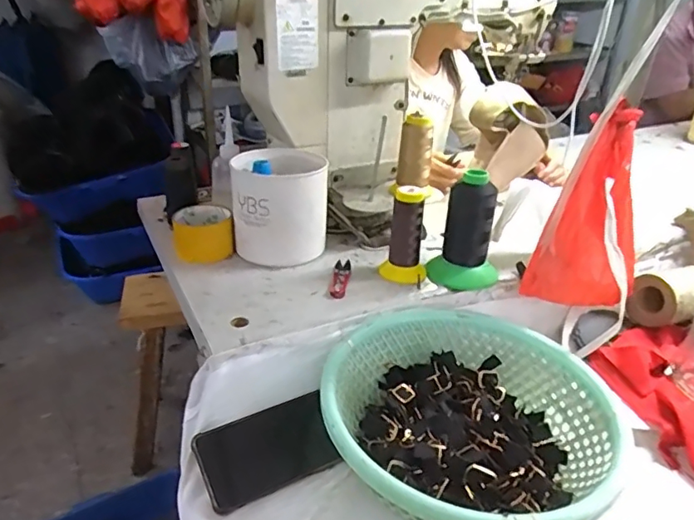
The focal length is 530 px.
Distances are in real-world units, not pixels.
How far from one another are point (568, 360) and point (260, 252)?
39.7 centimetres

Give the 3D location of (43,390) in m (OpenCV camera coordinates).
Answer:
(-1.046, 0.449, 1.776)

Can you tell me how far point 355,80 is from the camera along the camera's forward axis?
75.2cm

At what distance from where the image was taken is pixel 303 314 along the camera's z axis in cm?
60.3

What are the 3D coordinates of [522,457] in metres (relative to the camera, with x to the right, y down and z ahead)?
(0.146, 0.165, 0.460)

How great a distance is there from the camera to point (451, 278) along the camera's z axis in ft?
2.239

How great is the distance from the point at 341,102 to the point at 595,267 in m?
0.396

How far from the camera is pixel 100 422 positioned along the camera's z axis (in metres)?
1.539

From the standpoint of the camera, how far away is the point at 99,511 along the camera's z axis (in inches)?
42.76

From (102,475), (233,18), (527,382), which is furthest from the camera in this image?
(102,475)

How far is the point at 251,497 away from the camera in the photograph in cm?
49.8

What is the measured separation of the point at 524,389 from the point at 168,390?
4.337ft

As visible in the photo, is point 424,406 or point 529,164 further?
point 529,164

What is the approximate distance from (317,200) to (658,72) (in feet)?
4.976

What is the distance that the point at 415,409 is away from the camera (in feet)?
1.764

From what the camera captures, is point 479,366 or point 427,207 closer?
point 479,366

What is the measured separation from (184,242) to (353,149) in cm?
28.7

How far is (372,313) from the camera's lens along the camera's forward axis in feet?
1.993

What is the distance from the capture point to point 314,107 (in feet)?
2.486

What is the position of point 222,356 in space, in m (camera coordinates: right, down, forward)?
(-0.130, 0.101, 0.548)

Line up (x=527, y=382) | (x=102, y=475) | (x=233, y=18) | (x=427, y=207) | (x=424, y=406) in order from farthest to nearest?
(x=102, y=475) → (x=427, y=207) → (x=233, y=18) → (x=527, y=382) → (x=424, y=406)

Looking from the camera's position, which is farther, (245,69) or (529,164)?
(529,164)

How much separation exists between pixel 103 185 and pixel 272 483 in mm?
1742
